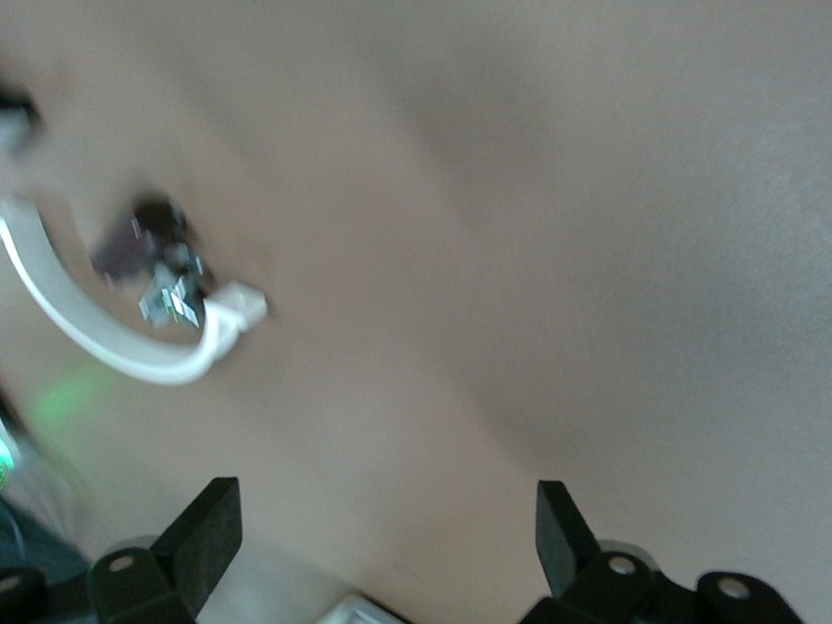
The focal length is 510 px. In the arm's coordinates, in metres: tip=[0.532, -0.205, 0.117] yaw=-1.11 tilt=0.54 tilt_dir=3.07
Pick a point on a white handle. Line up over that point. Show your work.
White handle: at (235, 308)
Going straight down, the gripper lands at: (468, 316)
Gap right in the image ≈ -0.137 m
Gap up in the image ≈ -0.010 m
Image right, in the arm's axes = (cos(yaw), sin(yaw)) = (cos(-1.11), sin(-1.11)) = (0.445, -0.896)
Image up, in the arm's axes = (-sin(yaw), cos(yaw)) = (0.896, 0.445)
Move = gap right × image right + gap up × image up = -0.137 × (0.445, -0.896) + (-0.010) × (0.896, 0.445) = (-0.070, 0.118) m
Target = tip + move = (0.532, -0.205) + (-0.070, 0.118) = (0.462, -0.087) m
Length of the move = √((-0.070)² + 0.118²) = 0.137 m
Already lined up (within 0.02 m)? 0.137 ≥ 0.02, so no
